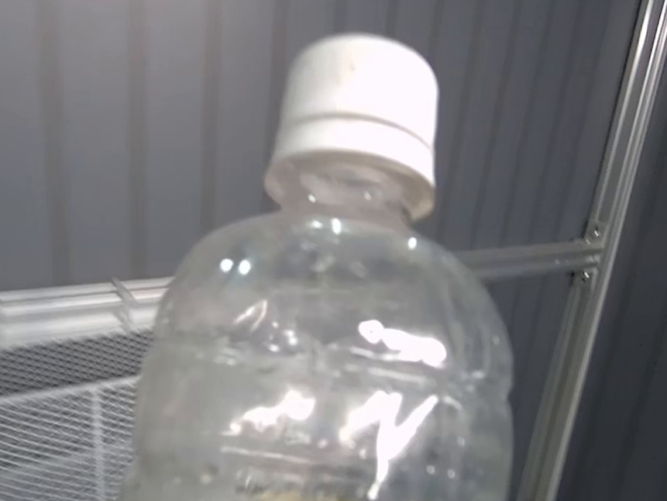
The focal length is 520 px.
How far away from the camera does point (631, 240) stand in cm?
75.0

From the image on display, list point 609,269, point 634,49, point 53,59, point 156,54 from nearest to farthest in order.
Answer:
point 53,59
point 156,54
point 634,49
point 609,269

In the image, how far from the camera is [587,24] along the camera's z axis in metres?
0.652

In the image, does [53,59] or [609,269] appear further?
[609,269]

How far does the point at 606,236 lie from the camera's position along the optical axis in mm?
764

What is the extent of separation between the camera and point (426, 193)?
102 millimetres

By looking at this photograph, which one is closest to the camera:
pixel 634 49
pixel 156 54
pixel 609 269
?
pixel 156 54

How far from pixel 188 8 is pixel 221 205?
13.8cm

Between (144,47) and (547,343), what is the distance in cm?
67.6

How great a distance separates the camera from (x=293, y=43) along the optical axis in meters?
0.440

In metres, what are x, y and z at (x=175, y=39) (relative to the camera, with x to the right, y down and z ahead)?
(-0.116, -0.142, 0.385)

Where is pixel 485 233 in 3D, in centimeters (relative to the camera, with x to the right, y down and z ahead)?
(18.1, -1.6, 64.7)

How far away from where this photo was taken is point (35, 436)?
26.7 centimetres

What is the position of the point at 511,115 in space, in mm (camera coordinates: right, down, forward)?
(199, -140, 618)

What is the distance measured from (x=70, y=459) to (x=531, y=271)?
594mm

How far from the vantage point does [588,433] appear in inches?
32.02

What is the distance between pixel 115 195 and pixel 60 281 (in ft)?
0.238

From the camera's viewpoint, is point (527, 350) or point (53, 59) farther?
point (527, 350)

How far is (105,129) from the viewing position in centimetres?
37.1

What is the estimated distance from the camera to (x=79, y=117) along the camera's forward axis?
0.359 meters

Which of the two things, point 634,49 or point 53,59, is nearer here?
point 53,59

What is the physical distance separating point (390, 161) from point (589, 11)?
0.668m

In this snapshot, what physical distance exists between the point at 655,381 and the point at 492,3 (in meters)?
0.519
